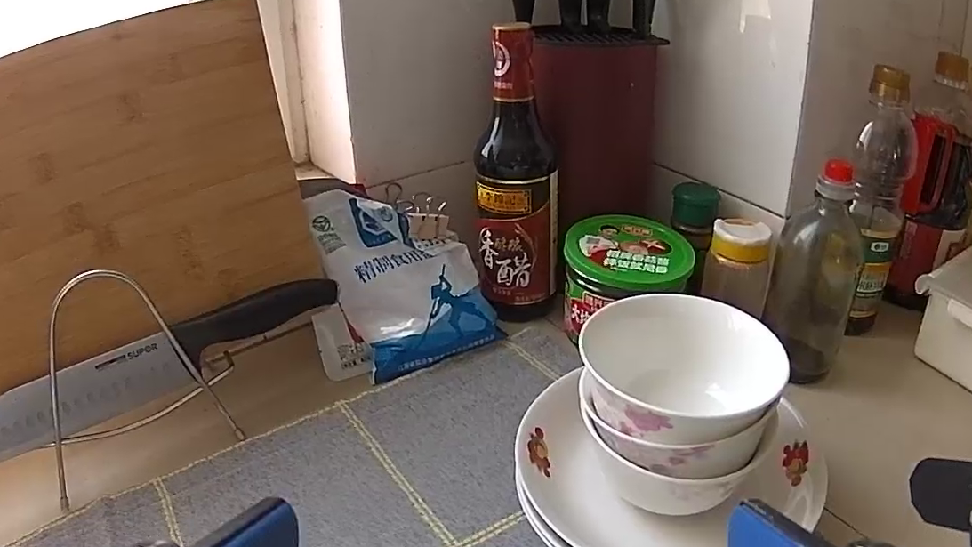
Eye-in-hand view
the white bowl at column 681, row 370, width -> My estimate is 10.8 cm.
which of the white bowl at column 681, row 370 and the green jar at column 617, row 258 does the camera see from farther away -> Farther: the green jar
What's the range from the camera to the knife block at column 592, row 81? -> Its depth is about 50.2 cm.
